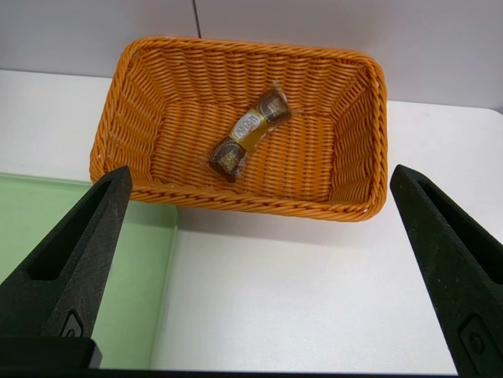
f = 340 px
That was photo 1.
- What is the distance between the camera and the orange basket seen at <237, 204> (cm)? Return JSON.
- {"result_cm": 32.2}
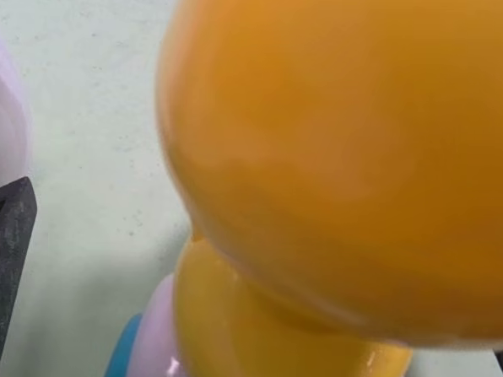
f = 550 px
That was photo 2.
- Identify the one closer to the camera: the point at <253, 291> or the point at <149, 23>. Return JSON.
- {"result": "point at <253, 291>"}
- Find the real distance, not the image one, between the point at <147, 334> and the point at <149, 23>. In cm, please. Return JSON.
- {"result_cm": 12.2}
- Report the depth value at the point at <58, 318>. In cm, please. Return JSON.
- {"result_cm": 12.3}
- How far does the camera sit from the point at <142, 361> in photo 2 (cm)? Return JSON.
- {"result_cm": 9.1}
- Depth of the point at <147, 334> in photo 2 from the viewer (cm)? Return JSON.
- {"result_cm": 9.2}
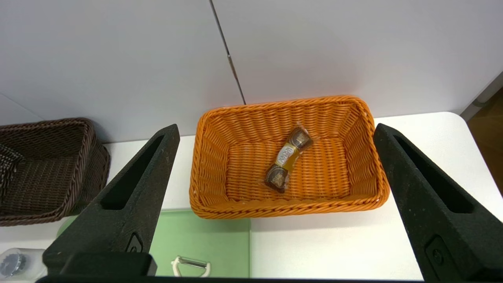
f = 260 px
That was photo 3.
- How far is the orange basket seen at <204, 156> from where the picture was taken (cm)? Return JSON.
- {"result_cm": 44.1}
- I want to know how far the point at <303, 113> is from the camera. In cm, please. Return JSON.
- {"result_cm": 45.4}
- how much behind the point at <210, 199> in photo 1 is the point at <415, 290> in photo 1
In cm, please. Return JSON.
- {"result_cm": 6.2}
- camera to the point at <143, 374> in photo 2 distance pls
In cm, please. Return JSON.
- {"result_cm": 9.0}
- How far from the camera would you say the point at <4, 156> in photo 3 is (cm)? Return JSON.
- {"result_cm": 56.2}
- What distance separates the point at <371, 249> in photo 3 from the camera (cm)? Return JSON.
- {"result_cm": 40.0}
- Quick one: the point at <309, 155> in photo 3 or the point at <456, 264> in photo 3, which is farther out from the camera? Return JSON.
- {"result": "point at <309, 155> in photo 3"}
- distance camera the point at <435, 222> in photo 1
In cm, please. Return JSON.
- {"result_cm": 9.3}
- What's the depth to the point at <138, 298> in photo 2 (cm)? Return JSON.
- {"result_cm": 12.9}
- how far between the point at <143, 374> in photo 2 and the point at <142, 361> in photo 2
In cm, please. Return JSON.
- {"result_cm": 0.2}
